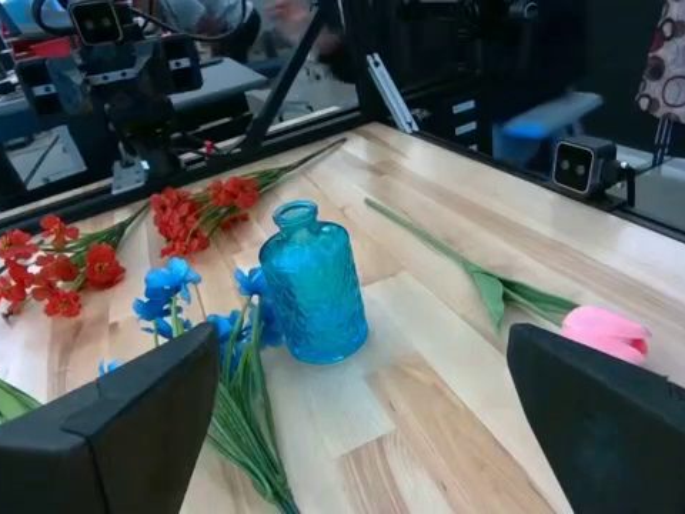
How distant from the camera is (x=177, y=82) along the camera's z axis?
534 millimetres

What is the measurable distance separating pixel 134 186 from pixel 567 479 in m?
0.727

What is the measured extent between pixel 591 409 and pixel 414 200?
17.99 inches

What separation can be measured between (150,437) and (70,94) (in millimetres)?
519

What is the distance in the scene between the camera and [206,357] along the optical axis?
0.093m

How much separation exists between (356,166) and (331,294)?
375 mm

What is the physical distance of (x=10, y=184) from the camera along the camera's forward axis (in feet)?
5.811

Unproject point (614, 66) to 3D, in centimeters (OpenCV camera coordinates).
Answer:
(135.0, -94.8, 234.1)

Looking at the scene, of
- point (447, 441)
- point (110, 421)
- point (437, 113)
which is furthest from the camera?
point (437, 113)

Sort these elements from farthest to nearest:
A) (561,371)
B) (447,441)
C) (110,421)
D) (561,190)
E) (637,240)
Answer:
(561,190) → (637,240) → (447,441) → (561,371) → (110,421)

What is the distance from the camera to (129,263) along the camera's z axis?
525 millimetres

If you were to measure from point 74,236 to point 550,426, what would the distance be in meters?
0.538

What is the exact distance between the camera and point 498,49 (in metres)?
0.852

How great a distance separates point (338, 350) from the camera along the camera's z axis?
32.9 centimetres

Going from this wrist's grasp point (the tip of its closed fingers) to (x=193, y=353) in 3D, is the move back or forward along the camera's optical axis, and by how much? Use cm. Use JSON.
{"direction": "back", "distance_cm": 2.3}

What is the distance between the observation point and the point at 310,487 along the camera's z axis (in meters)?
0.254

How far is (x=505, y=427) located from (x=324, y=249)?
0.493ft

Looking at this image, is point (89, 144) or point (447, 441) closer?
point (447, 441)

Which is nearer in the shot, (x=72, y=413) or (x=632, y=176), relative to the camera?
(x=72, y=413)

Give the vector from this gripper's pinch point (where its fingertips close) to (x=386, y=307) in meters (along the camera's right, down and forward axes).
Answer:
(0.029, 0.021, 0.267)

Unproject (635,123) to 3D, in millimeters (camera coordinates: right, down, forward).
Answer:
(1464, -667, 2354)

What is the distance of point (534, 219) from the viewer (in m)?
0.447

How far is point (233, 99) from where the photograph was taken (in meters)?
1.024

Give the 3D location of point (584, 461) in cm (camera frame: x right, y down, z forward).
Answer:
(4.2, 3.6, 8.2)

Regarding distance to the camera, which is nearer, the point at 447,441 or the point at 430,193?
the point at 447,441

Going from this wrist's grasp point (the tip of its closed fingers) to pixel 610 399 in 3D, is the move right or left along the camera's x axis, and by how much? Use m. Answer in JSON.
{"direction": "right", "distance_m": 0.037}

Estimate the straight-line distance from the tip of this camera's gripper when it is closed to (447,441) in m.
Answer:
0.185
